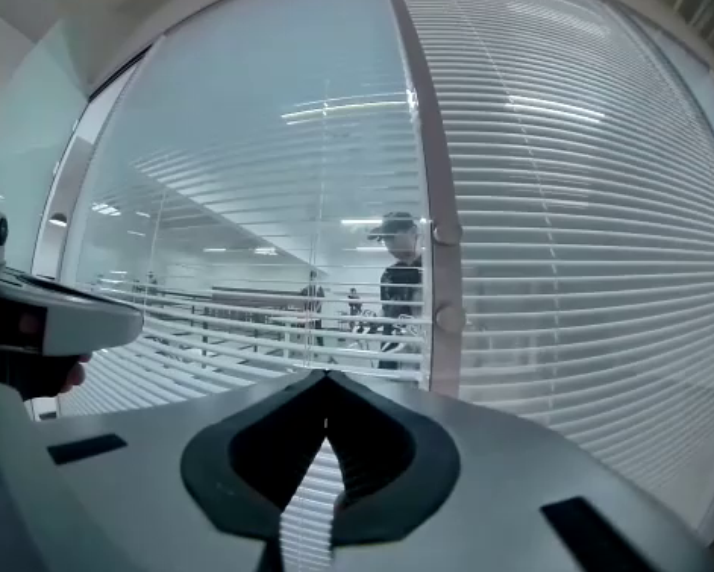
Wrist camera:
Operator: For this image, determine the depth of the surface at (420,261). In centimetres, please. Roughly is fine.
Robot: The depth is 28 cm.
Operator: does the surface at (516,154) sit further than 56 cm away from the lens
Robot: no
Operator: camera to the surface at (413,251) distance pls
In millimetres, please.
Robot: It's 288 mm away.
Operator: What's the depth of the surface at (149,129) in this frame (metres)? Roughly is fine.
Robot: Roughly 0.35 m.
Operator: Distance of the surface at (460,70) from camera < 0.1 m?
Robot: no
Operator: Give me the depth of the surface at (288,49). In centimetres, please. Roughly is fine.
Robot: Somewhere near 32 cm.
